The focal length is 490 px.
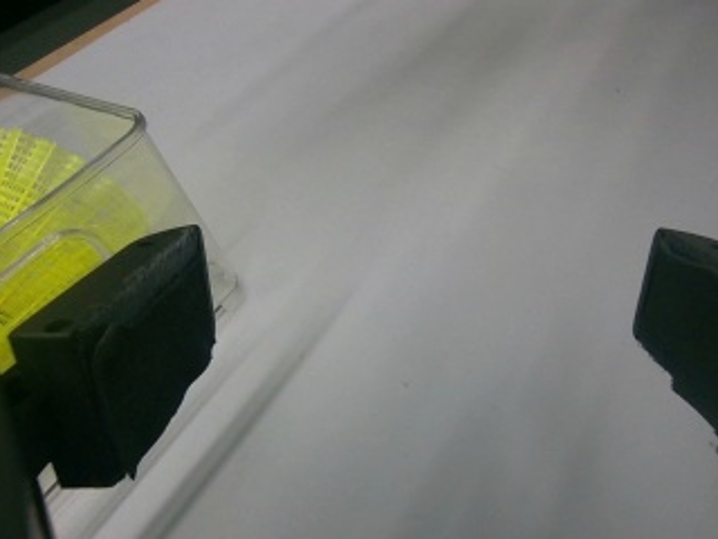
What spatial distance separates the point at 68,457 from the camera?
6.8 centimetres

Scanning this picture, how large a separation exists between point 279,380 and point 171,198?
2.71 inches

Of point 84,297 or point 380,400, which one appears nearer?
point 84,297

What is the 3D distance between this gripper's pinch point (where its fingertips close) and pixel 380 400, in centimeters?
5.5

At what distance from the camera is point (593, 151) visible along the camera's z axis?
0.205 m

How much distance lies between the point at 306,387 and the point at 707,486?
4.57 inches

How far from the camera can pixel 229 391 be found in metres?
0.168

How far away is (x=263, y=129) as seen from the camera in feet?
0.904

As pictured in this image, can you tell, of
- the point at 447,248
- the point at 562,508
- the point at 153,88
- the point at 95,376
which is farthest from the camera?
the point at 153,88

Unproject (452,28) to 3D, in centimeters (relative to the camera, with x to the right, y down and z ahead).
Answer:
(6.0, -15.4, 30.5)

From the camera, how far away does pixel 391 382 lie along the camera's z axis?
0.157 meters

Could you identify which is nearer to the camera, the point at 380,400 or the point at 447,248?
the point at 380,400

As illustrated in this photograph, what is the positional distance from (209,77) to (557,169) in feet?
0.796

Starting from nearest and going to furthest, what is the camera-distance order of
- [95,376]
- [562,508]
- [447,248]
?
[95,376] → [562,508] → [447,248]

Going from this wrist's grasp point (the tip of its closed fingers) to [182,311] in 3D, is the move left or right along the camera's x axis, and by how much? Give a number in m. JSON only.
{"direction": "left", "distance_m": 0.048}

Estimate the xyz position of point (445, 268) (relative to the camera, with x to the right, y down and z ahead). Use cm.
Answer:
(3.3, 0.0, 18.2)

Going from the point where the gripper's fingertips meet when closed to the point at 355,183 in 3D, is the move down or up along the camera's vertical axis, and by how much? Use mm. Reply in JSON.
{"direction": "up", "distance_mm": 47}

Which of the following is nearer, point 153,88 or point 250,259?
point 250,259

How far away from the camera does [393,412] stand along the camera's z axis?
0.492 ft

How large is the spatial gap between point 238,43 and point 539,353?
31.9 cm

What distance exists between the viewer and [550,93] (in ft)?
0.784

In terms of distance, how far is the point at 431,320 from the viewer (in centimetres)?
16.8

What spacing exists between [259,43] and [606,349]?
31.5 cm

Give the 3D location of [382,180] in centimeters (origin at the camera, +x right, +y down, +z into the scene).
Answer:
(1.1, -4.1, 22.3)

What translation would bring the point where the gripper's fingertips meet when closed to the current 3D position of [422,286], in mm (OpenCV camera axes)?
(6, 0, 67)

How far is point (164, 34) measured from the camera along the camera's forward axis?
1.326ft

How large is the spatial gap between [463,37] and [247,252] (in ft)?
0.639
